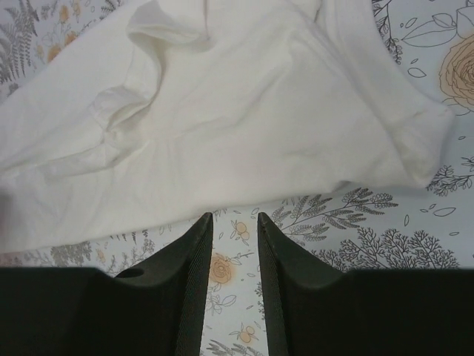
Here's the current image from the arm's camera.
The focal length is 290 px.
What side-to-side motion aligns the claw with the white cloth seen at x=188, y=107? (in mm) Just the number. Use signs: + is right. -42
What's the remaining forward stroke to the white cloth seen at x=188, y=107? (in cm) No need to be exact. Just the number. 13
